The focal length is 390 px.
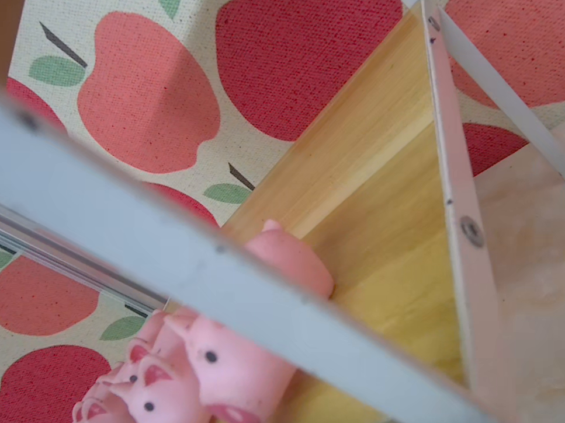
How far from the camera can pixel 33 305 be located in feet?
2.098

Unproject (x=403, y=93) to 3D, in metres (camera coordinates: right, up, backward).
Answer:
(0.047, 0.042, -0.143)

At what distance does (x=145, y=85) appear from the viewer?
42.6cm

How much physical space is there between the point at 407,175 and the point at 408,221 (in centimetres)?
1.8

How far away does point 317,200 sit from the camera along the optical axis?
16.2 cm

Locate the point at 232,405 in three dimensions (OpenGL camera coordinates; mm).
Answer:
(-10, -41, -90)

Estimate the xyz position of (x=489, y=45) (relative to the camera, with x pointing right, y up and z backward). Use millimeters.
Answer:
(162, 121, -285)

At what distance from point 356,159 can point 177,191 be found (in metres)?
0.407

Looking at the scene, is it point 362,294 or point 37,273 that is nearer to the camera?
point 362,294

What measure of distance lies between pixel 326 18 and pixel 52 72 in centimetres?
29.8

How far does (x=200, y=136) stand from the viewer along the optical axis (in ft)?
1.475

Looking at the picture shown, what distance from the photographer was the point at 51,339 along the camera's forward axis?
63.1cm

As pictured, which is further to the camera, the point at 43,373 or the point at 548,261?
the point at 43,373

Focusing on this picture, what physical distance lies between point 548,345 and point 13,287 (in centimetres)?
68.6

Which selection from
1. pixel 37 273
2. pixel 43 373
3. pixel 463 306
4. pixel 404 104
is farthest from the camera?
pixel 37 273

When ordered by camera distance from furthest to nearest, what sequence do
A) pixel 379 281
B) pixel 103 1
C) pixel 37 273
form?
pixel 37 273
pixel 103 1
pixel 379 281

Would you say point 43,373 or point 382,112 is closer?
point 382,112

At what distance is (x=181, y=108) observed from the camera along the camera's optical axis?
432 millimetres

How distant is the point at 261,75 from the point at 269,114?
0.037m

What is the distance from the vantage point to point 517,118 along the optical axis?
22.5 centimetres

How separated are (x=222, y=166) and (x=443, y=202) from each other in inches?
15.74

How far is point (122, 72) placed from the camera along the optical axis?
1.395 ft

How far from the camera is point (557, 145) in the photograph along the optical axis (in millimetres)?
229
